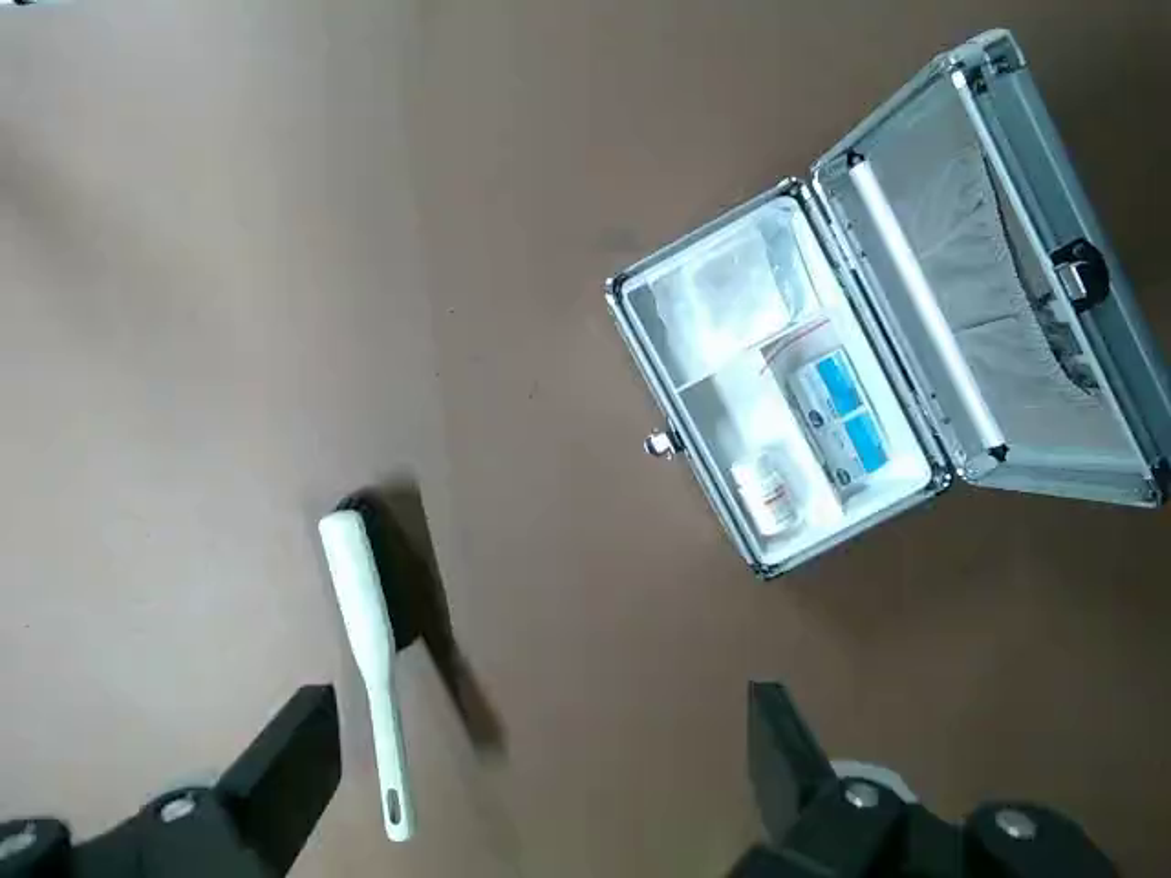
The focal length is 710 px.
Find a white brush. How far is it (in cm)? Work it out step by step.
Pixel: (352, 562)
Endpoints: (340, 509), (411, 832)
Apparent span = √((411 - 340)² + (832 - 509)²) = 331 px
Actual span ≈ 27.7 cm
Distance = focal length · actual span / apparent span = 710 · 27.7 / 331 = 59.4 cm
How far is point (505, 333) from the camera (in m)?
0.620
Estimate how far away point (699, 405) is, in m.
0.531
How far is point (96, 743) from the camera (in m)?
0.672
